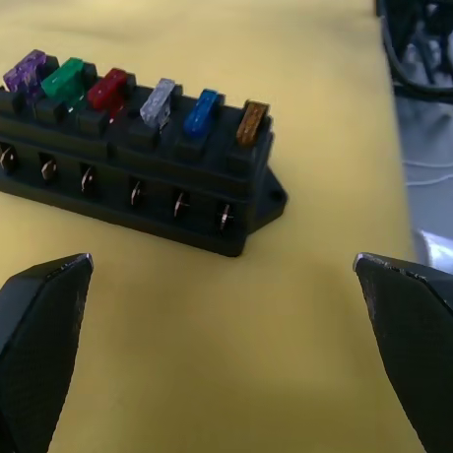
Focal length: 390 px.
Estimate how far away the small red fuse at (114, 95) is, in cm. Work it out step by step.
Real size ~ 1.1 cm
Opposite edges: (100, 81), (124, 104)
Size in the image = sqrt((124 - 100)**2 + (104 - 81)**2) = 33 px
Distance = focal length * real size / size in the image = 390 * 1.1 / 33 = 13.0 cm
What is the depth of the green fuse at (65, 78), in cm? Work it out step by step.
Real size ~ 1.2 cm
Opposite edges: (57, 69), (81, 97)
Size in the image = sqrt((81 - 57)**2 + (97 - 69)**2) = 37 px
Distance = focal length * real size / size in the image = 390 * 1.2 / 37 = 12.6 cm
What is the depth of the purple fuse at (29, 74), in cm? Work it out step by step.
Real size ~ 1.1 cm
Opposite edges: (19, 63), (40, 86)
Size in the image = sqrt((40 - 19)**2 + (86 - 63)**2) = 31 px
Distance = focal length * real size / size in the image = 390 * 1.1 / 31 = 13.8 cm
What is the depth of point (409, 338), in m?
0.08
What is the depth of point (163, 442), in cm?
9.5
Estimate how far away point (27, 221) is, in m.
0.14
